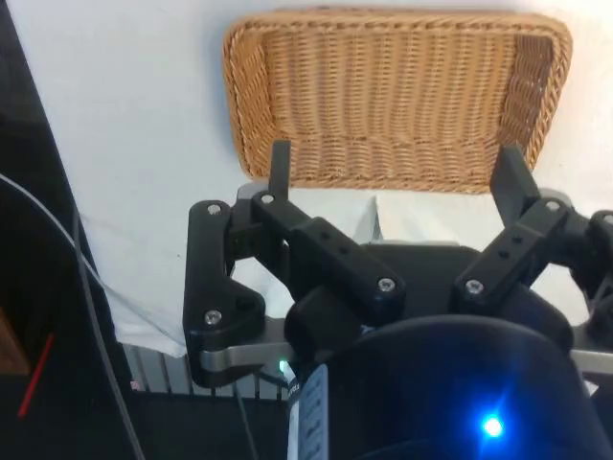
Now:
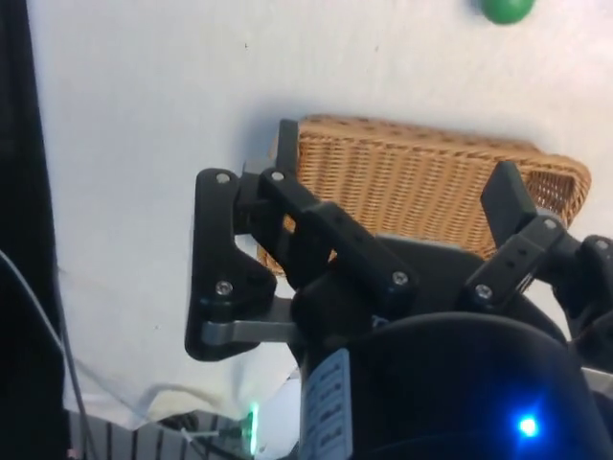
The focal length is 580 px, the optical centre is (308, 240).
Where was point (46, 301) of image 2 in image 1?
[74, 237]
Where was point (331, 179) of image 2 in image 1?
[304, 78]
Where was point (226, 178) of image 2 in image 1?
moved
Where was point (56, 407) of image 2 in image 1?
[111, 341]
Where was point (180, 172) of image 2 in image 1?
[159, 91]
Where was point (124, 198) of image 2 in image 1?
[115, 125]
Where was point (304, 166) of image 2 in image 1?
[273, 67]
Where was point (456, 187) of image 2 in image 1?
[437, 71]
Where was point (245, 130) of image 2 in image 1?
[209, 38]
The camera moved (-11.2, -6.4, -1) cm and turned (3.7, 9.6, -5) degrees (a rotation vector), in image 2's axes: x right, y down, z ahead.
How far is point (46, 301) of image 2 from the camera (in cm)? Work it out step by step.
Match in image 1: (74, 237)
Lens distortion: small
With the camera's turn undone = (74, 237) rotated by (-3.7, -9.6, 5) degrees = (-49, 249)
Disparity in x = -49 − 46 = -95 px
Pixels from centre = -49 − 308 = -357 px
Depth = (focal length × move right − pixels from centre × move ahead) ÷ disparity = (580 × (-11.2) − (-357) × (-1)) ÷ (-95) = (-6496 − 357) ÷ (-95) = -6853 ÷ (-95) = 72.1 cm
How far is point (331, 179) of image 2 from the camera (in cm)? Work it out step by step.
Match in image 1: (304, 78)
Lens distortion: small
With the camera's turn undone = (304, 78) rotated by (-3.7, -9.6, 5) degrees = (219, 112)
Disparity in x = 219 − 331 = -112 px
Pixels from centre = 219 − 308 = -89 px
Depth = (focal length × move right − pixels from centre × move ahead) ÷ disparity = (580 × (-11.2) − (-89) × (-1)) ÷ (-112) = (-6496 − 89) ÷ (-112) = -6585 ÷ (-112) = 58.8 cm
